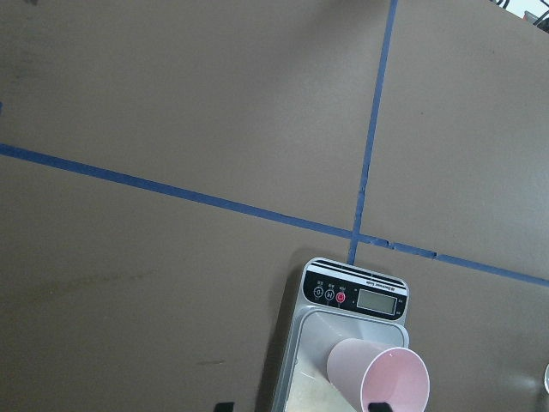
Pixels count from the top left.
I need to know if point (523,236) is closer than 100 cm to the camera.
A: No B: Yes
B
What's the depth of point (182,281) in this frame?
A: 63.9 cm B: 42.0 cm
B
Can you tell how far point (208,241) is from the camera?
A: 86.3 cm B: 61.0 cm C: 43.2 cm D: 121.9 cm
C
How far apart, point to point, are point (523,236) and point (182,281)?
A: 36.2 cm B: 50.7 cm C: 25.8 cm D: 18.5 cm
B
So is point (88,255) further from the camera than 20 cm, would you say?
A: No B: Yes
B
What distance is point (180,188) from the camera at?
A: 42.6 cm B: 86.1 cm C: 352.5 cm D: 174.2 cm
A
